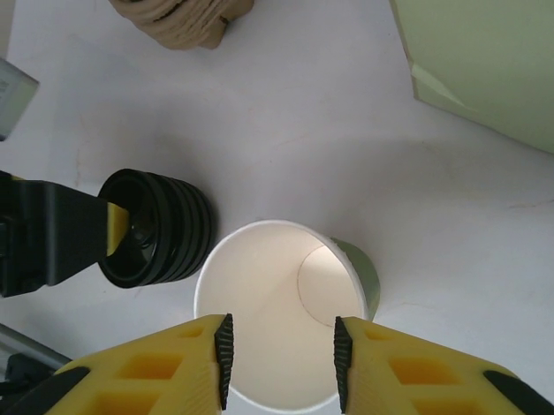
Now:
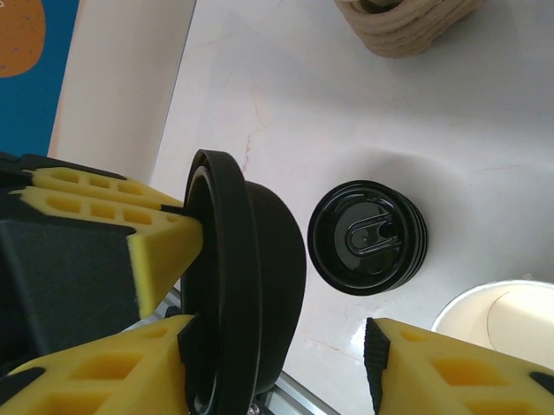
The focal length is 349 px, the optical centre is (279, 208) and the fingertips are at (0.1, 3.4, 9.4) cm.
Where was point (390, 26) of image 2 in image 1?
[152, 13]
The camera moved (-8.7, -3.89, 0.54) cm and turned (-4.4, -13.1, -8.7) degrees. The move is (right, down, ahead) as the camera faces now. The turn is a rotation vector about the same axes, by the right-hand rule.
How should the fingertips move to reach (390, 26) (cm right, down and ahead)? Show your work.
Match in image 1: (152, 13)
Lens distortion: small
Corrected for the turn = (152, 13) rotated by (4.4, 13.1, 8.7) degrees = (265, -25)
Disparity in x = 265 − 390 = -125 px
Pixels from centre = 265 − 279 = -14 px
Depth = (focal length × move right − pixels from centre × move ahead) ÷ disparity = (349 × (-8.7) − (-14) × 0.54) ÷ (-125) = (-3036.3 − (-7.56)) ÷ (-125) = -3028.74 ÷ (-125) = 24.2 cm
Right of the camera ≈ 7.8 cm
Down from the camera ≈ -12.8 cm
Offset = (right, down, depth) − fingertips = (7.8, -12.8, 24.2) − (0.1, 3.4, 9.4) = (7.7, -16.2, 14.8) cm
Would the fingertips close on that exact spot? no
